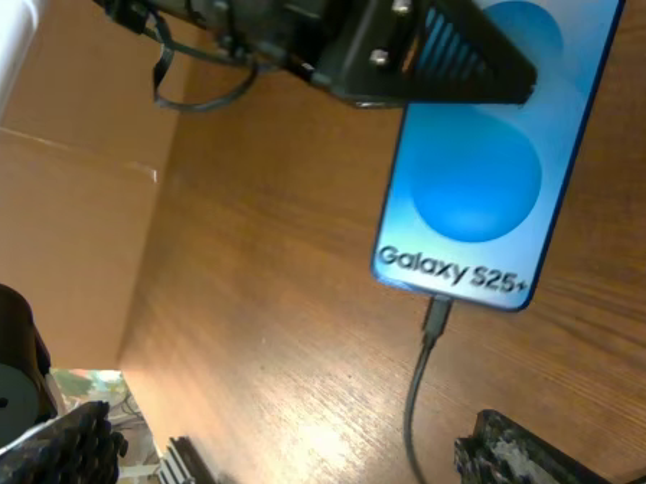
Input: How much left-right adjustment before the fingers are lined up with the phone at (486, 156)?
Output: right 0.083 meters
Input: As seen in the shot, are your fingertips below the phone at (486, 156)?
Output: yes
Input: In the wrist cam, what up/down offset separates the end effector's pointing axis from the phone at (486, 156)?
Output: up 0.027 meters
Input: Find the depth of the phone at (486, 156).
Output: about 0.205 meters
